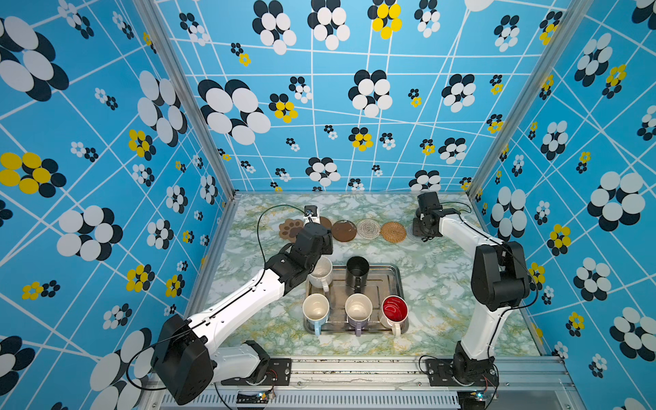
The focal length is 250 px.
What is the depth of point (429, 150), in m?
1.091
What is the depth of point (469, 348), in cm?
64.1
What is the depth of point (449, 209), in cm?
74.1
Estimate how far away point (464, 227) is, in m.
0.632
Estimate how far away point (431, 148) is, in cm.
108.6
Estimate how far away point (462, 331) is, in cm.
82.8
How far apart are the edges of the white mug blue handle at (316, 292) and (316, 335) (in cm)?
12.3
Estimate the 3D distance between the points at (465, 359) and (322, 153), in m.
0.883
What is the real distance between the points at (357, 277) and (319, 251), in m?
0.311
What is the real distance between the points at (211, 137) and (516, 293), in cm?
113.0
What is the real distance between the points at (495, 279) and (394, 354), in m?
0.432
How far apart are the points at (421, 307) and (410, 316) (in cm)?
5.3
